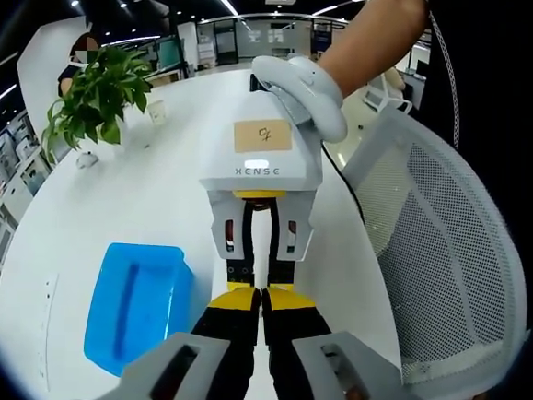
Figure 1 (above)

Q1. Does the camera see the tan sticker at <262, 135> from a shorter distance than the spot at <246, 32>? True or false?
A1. true

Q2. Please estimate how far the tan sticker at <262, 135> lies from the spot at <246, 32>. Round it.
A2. 615 centimetres

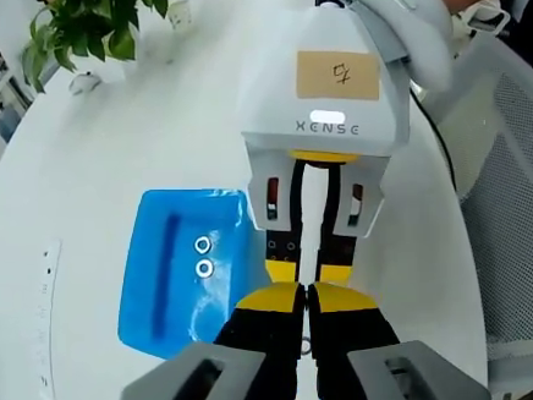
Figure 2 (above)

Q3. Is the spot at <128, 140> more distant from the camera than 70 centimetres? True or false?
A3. false

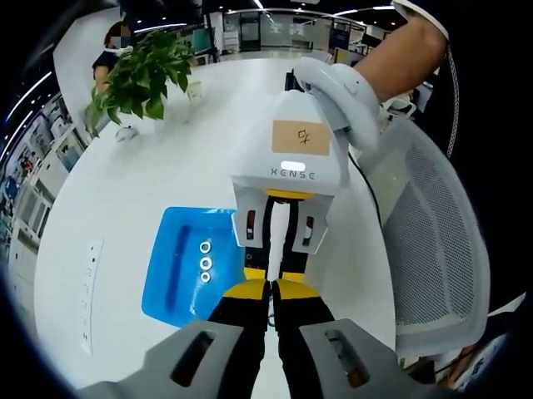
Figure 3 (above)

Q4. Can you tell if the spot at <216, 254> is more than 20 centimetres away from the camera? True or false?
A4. true

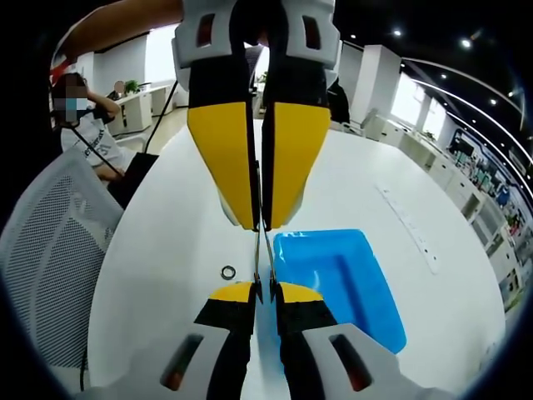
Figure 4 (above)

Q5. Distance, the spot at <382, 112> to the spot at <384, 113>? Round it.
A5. 9 centimetres

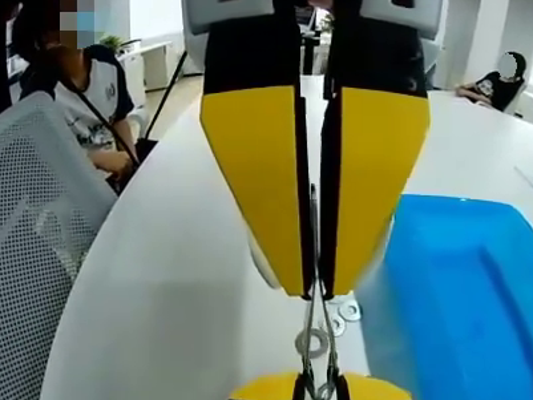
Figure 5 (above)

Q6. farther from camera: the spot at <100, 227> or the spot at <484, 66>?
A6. the spot at <484, 66>

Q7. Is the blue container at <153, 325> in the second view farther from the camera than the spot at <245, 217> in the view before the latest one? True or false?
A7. true

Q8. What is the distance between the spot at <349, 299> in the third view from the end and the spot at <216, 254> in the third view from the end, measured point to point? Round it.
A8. 21 centimetres

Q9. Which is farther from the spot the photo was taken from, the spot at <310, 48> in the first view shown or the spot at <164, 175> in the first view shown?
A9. the spot at <310, 48> in the first view shown

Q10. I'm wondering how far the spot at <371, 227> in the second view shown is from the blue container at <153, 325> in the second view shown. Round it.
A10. 25 centimetres

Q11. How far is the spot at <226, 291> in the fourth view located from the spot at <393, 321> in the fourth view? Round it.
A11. 18 centimetres

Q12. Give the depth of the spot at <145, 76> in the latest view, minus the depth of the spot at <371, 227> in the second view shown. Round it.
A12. 351 centimetres

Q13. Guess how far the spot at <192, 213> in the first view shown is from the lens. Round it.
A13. 30 centimetres

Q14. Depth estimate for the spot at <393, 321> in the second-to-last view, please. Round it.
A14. 12 centimetres

